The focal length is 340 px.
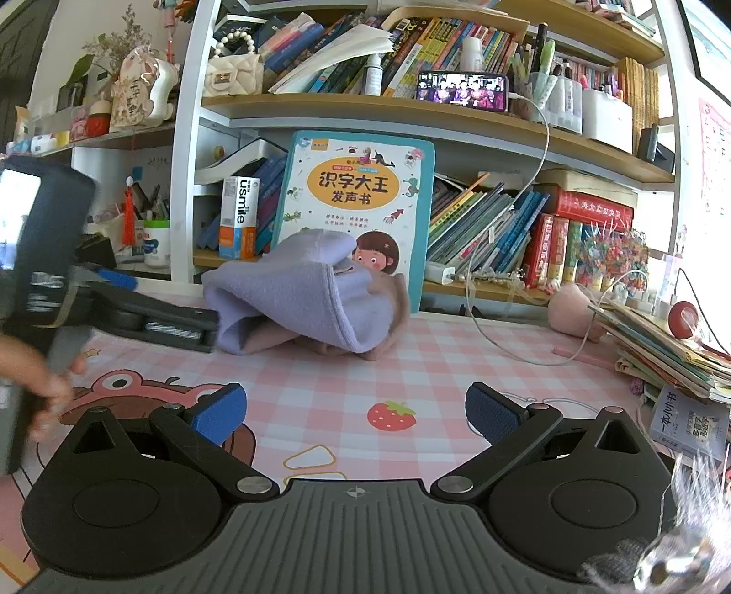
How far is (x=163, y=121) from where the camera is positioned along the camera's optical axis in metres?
0.53

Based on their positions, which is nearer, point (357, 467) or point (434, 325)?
point (357, 467)

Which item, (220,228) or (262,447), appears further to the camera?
(220,228)

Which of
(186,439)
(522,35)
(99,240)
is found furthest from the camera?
(99,240)

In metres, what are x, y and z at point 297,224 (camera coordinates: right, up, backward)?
(-0.088, 0.125, -0.523)

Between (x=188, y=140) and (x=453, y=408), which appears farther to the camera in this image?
(x=188, y=140)

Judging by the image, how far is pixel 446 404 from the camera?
0.902 feet

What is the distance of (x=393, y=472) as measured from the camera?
7.63 inches

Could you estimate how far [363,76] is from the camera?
490mm

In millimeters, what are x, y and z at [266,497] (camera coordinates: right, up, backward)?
(-15, -35, -53)

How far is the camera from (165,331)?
162mm

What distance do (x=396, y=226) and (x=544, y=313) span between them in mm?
287

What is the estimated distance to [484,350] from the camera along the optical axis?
15.19 inches

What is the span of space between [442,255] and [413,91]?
29.8 cm

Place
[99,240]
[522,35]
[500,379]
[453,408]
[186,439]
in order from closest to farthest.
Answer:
[186,439] < [453,408] < [500,379] < [522,35] < [99,240]

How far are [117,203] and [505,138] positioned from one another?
979 mm

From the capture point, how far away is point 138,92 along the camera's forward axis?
1.494ft

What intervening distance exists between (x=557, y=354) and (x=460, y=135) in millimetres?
411

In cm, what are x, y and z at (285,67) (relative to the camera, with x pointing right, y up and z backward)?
(-12.5, 43.9, -51.4)

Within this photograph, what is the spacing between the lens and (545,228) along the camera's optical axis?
21.23 inches

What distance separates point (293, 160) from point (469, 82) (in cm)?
32.0

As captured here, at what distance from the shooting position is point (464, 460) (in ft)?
0.68

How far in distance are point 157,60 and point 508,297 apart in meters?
0.76
